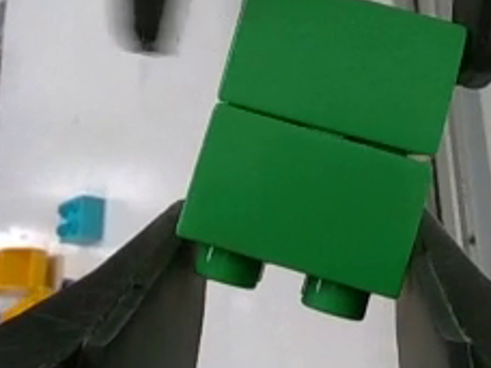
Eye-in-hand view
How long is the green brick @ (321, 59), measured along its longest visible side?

3.1 centimeters.

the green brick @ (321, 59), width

1.9 centimeters.

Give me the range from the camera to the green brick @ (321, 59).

11.9 centimeters.

